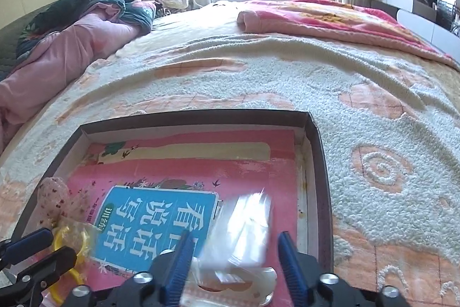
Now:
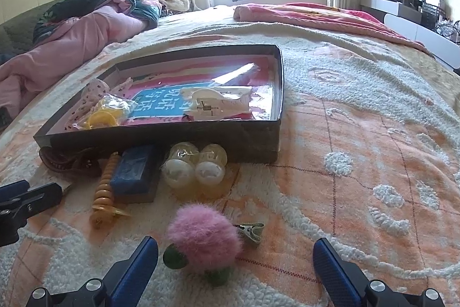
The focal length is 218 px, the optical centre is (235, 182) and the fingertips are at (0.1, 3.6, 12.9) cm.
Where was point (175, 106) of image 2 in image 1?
[157, 253]
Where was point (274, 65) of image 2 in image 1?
[304, 146]
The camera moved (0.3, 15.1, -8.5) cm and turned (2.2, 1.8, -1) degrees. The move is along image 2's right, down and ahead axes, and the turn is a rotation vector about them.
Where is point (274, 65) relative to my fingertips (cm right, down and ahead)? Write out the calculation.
In image 1: (304, 146)
Lens distortion: too large to triangulate
Depth by eye ~ 28.5 cm
Right of the camera ~ 5.8 cm
Down from the camera ~ -17.4 cm
Offset = (right, down, depth) - fingertips = (5.8, -17.4, 28.5) - (0.1, 3.6, 12.9) = (5.7, -21.0, 15.6) cm
Would closing now pinch that exact spot? no
